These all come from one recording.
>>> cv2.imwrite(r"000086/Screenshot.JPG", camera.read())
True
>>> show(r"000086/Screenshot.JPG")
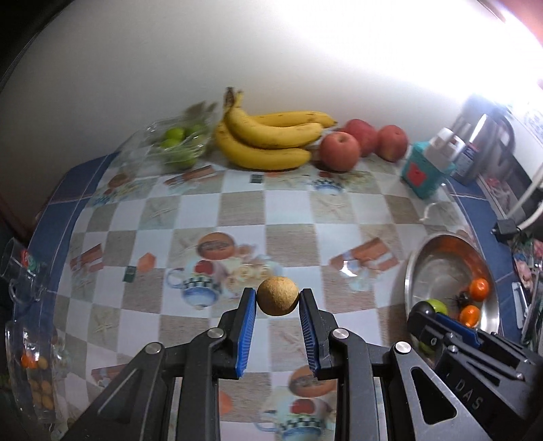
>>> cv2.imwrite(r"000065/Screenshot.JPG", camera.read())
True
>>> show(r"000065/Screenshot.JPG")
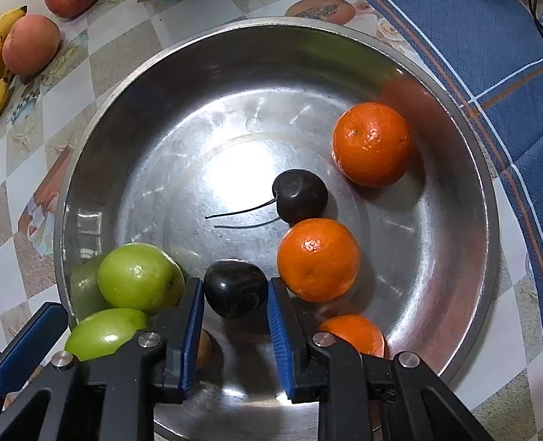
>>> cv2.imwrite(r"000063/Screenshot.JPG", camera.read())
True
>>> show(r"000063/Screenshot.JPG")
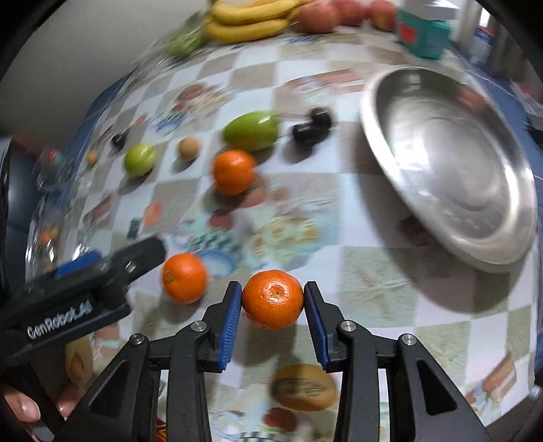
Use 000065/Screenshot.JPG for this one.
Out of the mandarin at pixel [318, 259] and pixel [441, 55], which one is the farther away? Farther: pixel [441, 55]
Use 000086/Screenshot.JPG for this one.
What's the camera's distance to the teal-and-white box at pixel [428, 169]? That's 279 millimeters.
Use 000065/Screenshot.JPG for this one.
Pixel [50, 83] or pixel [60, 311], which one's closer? Going with pixel [60, 311].
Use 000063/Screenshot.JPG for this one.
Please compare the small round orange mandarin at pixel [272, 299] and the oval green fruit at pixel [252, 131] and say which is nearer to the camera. The small round orange mandarin.
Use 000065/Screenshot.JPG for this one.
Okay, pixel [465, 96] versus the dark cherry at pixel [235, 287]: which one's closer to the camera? The dark cherry at pixel [235, 287] sits closer.
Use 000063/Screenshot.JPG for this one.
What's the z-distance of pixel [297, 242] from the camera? Pixel [297, 242] sits about 159 millimeters away.
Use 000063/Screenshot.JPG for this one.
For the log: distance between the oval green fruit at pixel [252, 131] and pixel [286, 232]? ~89 millimeters
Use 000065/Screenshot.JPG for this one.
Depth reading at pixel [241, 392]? It's roughly 138 millimeters from the lens.
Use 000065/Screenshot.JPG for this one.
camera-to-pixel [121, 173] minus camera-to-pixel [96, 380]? Around 99 millimeters, I think.
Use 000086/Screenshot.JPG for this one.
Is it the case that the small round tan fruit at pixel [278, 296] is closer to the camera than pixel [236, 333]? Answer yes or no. no
